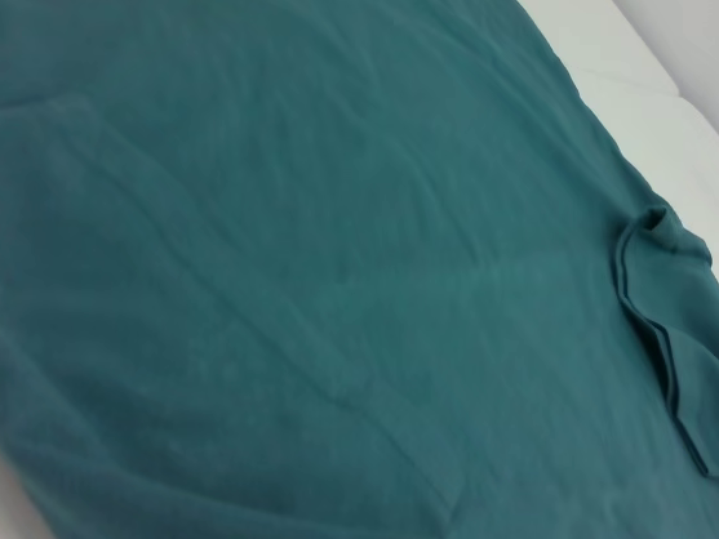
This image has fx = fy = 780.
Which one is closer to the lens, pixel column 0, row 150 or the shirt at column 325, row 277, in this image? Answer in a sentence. Of pixel column 0, row 150 and the shirt at column 325, row 277, the camera is closer to pixel column 0, row 150.
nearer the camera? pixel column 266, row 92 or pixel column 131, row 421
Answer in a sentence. Of pixel column 266, row 92 and pixel column 131, row 421, the lower depth value goes to pixel column 131, row 421.
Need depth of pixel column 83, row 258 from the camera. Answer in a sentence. Judging by eye, pixel column 83, row 258 is 228 mm from the camera.
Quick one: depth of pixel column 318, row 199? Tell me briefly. Pixel column 318, row 199 is at a depth of 319 mm.
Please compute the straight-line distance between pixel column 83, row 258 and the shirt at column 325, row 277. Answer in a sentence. The distance from pixel column 83, row 258 to the shirt at column 325, row 277 is 92 mm.
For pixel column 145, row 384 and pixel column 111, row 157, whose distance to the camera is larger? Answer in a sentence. Looking at pixel column 145, row 384 and pixel column 111, row 157, the one further back is pixel column 111, row 157.
